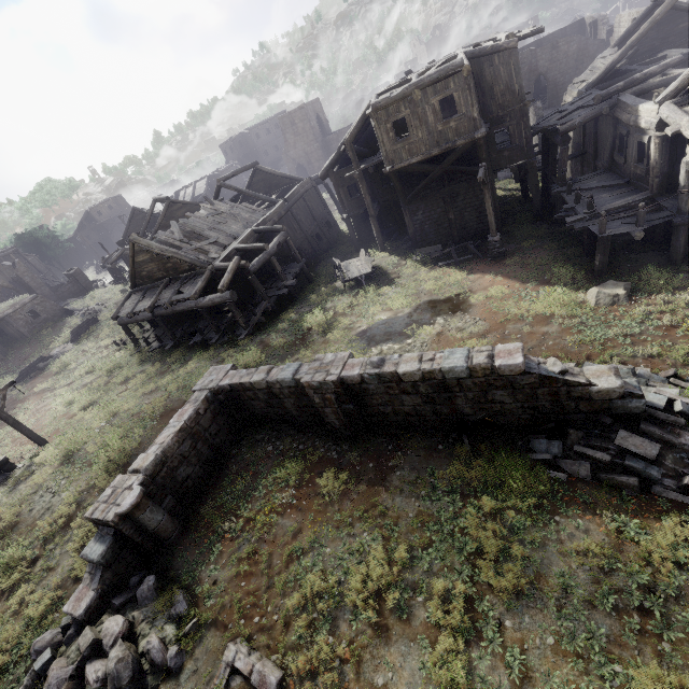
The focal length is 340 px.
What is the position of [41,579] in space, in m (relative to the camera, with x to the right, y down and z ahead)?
(-9.19, 7.13, 10.45)

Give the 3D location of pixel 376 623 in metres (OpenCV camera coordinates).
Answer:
(0.63, 5.52, 6.80)

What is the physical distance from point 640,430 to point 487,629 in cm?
534

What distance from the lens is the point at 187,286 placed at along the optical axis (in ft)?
68.8

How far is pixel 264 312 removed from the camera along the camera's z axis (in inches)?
826

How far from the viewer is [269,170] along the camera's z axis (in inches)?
1190

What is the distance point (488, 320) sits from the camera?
46.0 feet

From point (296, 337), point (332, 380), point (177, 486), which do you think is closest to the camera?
point (332, 380)

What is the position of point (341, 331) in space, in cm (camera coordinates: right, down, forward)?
(-14, -68, 1734)

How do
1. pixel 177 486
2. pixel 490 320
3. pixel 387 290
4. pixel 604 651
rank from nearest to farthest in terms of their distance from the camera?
1. pixel 604 651
2. pixel 177 486
3. pixel 490 320
4. pixel 387 290

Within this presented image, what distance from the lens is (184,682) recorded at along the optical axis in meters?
7.03

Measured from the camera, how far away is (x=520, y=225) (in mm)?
20703

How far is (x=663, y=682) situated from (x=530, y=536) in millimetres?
2461

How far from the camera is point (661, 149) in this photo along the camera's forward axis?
12.8 meters

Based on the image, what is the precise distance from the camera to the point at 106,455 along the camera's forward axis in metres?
13.4

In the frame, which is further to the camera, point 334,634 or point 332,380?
point 332,380

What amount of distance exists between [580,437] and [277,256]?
21784 millimetres

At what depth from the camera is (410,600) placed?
6945mm

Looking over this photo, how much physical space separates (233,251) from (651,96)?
2892 cm

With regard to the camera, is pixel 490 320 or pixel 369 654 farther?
pixel 490 320

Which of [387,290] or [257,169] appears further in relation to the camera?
[257,169]

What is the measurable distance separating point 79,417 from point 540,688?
21.8 meters

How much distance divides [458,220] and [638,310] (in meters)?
12.3
